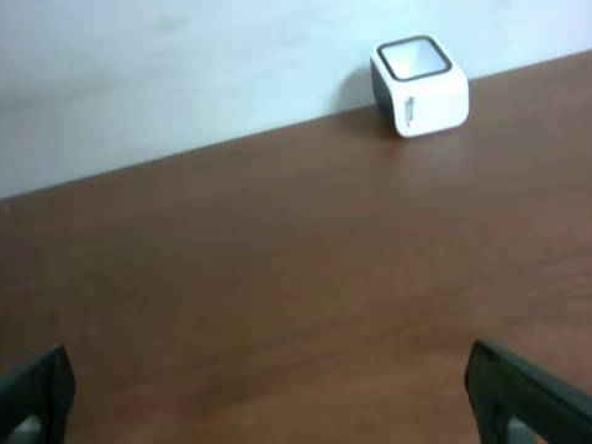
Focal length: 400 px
Looking at the spot at [99, 419] and the spot at [21, 220], the camera sits closer to the spot at [99, 419].
Looking at the spot at [96, 246] and the spot at [110, 65], the camera sits closer to the spot at [96, 246].
Looking at the spot at [429, 422] and the spot at [73, 125], the camera sits closer to the spot at [429, 422].
Measured in 3D, the distance from the spot at [99, 419] to the spot at [566, 348] is 12 in.
The estimated depth of the spot at [566, 348] from the camera is 10 in.
The estimated distance from the spot at [110, 65] to the spot at [429, 422] is 22 in.
A string stretched from the spot at [96, 246] to the spot at [21, 220] would measure 7 in.
